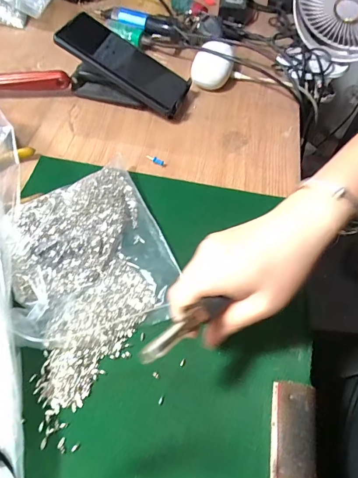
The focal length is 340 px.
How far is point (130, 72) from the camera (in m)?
0.43
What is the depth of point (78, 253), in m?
0.30
